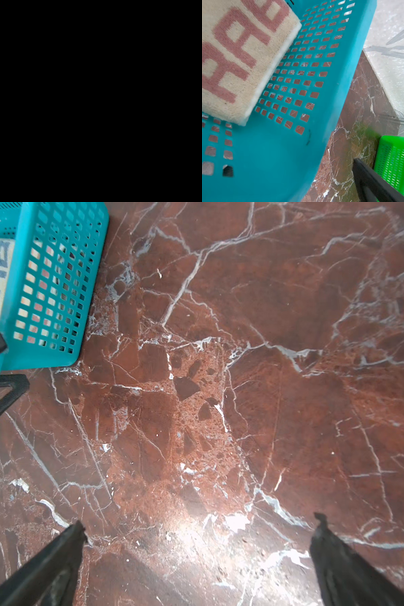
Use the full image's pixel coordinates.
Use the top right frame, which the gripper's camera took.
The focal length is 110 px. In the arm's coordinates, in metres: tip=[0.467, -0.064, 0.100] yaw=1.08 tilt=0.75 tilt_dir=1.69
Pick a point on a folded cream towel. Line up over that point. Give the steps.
Folded cream towel: pixel (214, 57)
Going straight down, the gripper lands at: (295, 166)
Error right in the picture ≈ -0.050 m
Error up in the picture ≈ 0.085 m
Picture right, in the arm's axes = (cos(yaw), sin(yaw)) = (cos(1.08), sin(1.08)) = (0.471, 0.882)
Picture up, in the arm's axes = (-sin(yaw), cos(yaw)) = (-0.882, 0.471)
Move = error right * picture right + error up * picture up = -0.050 * (0.471, 0.882) + 0.085 * (-0.882, 0.471) = (-0.099, -0.004) m
Goal = tip + move = (0.467, -0.064) + (-0.099, -0.004) = (0.368, -0.068) m
Length of the move = sqrt((-0.099)^2 + (-0.004)^2) = 0.099 m
Lined up before moving (within 0.02 m)? 0.099 >= 0.02, so no
